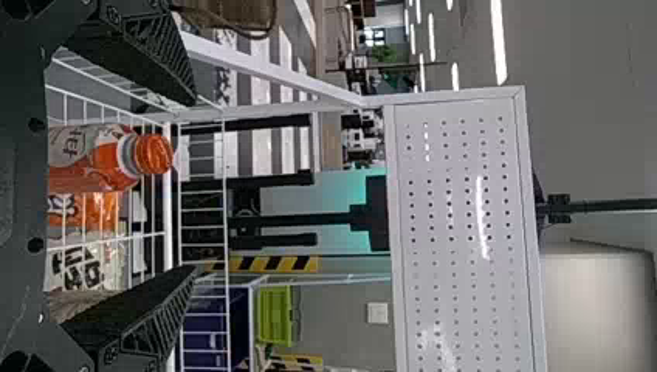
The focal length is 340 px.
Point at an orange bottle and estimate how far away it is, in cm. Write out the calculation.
Pixel: (101, 157)
Endpoints: (109, 124), (111, 189)
Span in the image = √((111 − 109)² + (189 − 124)²) = 65 px
Actual span ≈ 6.0 cm
Distance = focal length × actual span ÷ span in the image = 340 × 6.0 ÷ 65 = 31.4 cm
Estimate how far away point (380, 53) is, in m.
7.694
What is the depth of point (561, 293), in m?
1.871
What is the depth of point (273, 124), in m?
1.720
